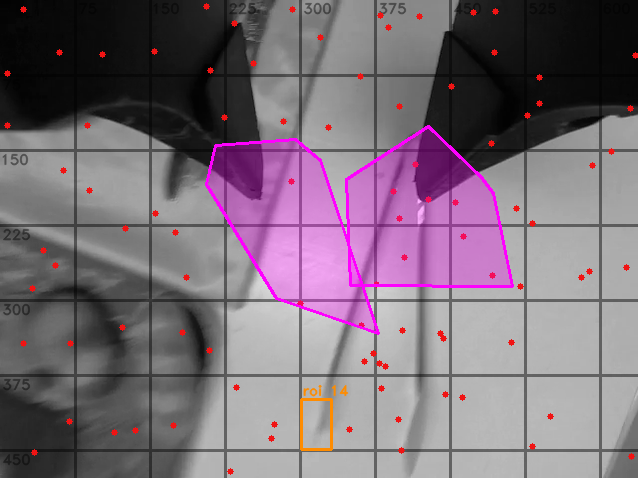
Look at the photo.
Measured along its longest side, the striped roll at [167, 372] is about 0.128 m.
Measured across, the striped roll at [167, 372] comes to 0.051 m.
